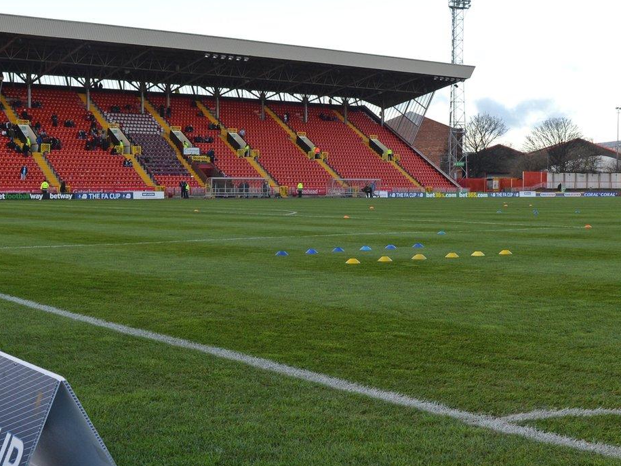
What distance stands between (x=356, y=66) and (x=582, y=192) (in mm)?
25990

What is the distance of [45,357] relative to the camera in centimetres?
565

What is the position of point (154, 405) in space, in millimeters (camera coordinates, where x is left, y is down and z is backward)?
(778, 860, -4443)

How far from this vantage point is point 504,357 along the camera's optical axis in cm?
576

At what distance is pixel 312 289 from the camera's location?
9.35 m

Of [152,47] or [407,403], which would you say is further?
[152,47]

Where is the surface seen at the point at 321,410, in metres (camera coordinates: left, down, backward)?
(-0.05, 0.87, -4.37)

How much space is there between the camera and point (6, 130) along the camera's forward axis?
5481 cm

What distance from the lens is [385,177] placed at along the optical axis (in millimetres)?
64320

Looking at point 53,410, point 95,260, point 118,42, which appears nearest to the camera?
point 53,410

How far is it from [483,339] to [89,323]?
308cm

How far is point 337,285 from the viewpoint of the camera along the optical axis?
9.71 m

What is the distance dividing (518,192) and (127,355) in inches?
3000

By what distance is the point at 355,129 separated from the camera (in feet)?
230

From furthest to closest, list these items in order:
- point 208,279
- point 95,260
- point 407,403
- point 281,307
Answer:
1. point 95,260
2. point 208,279
3. point 281,307
4. point 407,403

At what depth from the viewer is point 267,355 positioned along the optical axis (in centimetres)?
581

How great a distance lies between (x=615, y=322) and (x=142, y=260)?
736 centimetres

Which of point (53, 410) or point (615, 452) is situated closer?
point (53, 410)

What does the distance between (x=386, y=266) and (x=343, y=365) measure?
642 cm

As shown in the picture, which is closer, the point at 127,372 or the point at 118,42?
the point at 127,372

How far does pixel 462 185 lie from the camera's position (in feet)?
245

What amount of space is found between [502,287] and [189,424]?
20.1 ft

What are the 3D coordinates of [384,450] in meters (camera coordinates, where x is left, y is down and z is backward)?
(-0.31, 0.90, -3.72)
